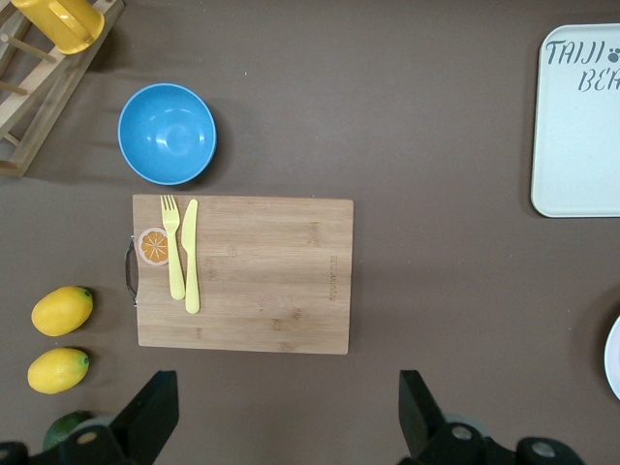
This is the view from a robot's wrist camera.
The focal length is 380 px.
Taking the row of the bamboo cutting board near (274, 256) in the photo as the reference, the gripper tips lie below it.
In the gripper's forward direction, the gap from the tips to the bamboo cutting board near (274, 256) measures 15.4 in.
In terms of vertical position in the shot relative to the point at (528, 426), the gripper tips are further up.
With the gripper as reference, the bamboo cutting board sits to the left.
